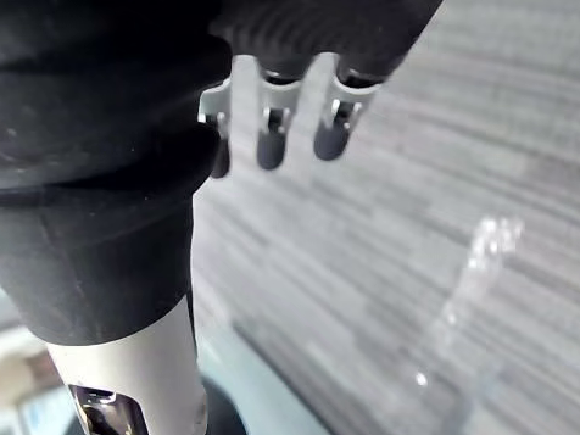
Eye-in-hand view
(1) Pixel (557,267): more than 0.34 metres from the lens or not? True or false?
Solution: True.
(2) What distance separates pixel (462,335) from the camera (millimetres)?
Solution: Roughly 778 millimetres.
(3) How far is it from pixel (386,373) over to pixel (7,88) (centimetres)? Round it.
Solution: Roughly 101 centimetres.
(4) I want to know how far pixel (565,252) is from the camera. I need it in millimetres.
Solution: Roughly 627 millimetres.
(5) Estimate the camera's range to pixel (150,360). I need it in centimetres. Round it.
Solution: Roughly 8 centimetres.
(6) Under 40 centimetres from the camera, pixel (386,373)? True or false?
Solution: False.
